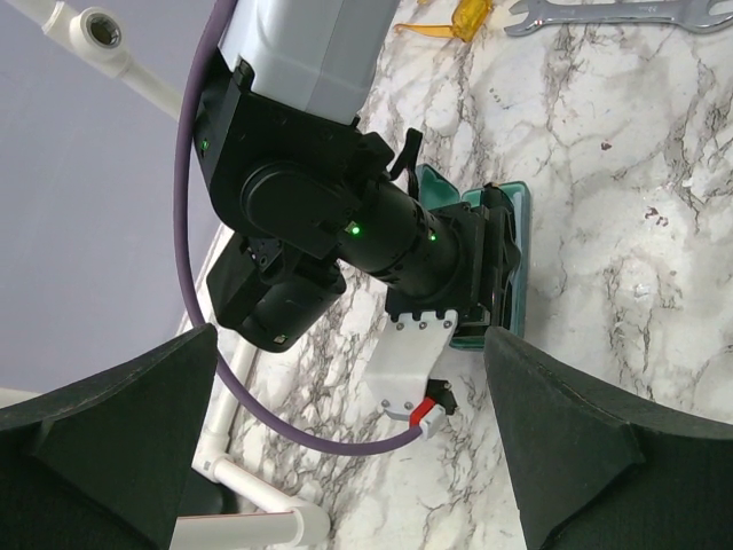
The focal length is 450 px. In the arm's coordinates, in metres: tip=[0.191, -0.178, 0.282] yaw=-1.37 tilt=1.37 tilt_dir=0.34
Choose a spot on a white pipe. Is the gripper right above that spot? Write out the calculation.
White pipe: at (258, 529)
Going straight down, the gripper lands at: (567, 427)
Error right in the picture ≈ -0.237 m
Error up in the picture ≈ -0.072 m
Picture right, in the arm's axes = (cos(yaw), sin(yaw)) = (cos(-1.37), sin(-1.37)) = (0.199, -0.980)
Picture up, in the arm's axes = (-sin(yaw), cos(yaw)) = (0.980, 0.199)
Move = error right · picture right + error up · picture up = -0.237 · (0.199, -0.980) + (-0.072) · (0.980, 0.199) = (-0.118, 0.218) m
Goal = tip + move = (0.191, -0.178) + (-0.118, 0.218) = (0.073, 0.040) m
Length of the move = √((-0.118)² + 0.218²) = 0.248 m
Lined up (within 0.02 m)? 0.248 ≥ 0.02, so no
